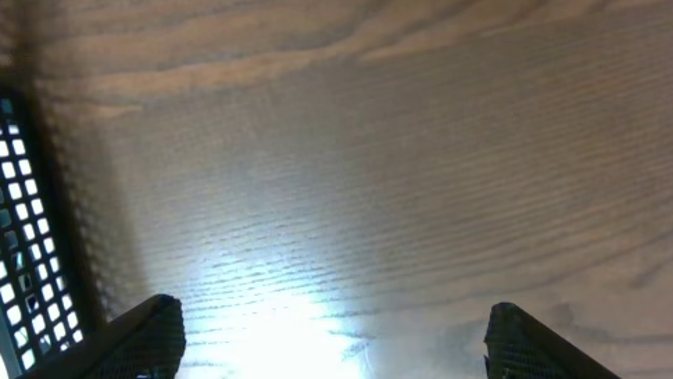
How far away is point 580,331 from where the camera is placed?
11.96 inches

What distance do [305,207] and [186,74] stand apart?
11.2 cm

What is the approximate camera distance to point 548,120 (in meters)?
0.28

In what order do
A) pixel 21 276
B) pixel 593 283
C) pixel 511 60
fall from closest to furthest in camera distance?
pixel 21 276 → pixel 511 60 → pixel 593 283

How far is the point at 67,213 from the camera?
291 mm

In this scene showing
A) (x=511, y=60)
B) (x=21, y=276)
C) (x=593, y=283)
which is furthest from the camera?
(x=593, y=283)

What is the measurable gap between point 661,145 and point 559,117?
0.220 ft

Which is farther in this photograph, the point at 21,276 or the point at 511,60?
the point at 511,60

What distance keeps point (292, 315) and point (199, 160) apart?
0.390 feet

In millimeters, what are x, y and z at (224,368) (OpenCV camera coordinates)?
(-77, 122, 310)

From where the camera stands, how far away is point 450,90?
0.907ft

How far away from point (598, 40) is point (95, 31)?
0.31 m

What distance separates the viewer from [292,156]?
28.4 centimetres

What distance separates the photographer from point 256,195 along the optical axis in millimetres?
289

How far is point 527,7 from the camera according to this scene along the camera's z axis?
0.27 meters

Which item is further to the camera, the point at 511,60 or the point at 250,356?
the point at 250,356

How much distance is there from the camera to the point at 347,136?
282 millimetres

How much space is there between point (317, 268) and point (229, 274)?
58 mm

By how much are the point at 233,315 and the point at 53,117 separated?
0.566 ft

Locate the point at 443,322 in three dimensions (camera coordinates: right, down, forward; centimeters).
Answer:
(7.1, 8.8, 30.3)

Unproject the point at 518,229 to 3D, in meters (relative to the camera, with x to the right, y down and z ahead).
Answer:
(0.117, 0.026, 0.292)

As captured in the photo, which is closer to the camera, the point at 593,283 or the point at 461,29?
the point at 461,29

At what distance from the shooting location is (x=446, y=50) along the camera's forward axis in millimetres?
272
